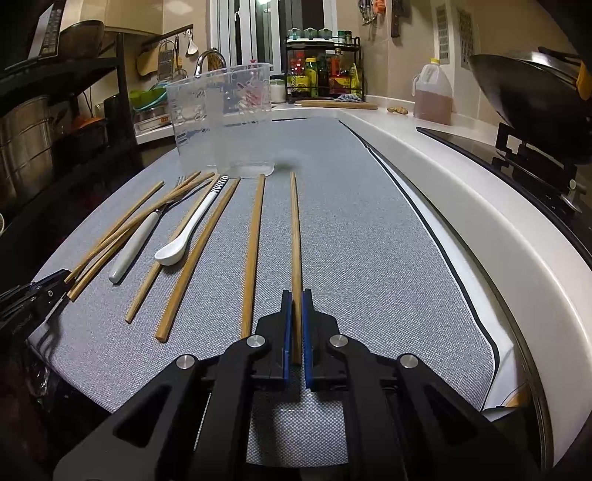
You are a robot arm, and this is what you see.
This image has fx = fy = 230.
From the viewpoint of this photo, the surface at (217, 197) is 254 mm away.
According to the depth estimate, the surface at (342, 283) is 144 mm from the camera.
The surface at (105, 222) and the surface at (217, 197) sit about 173 mm from each other.
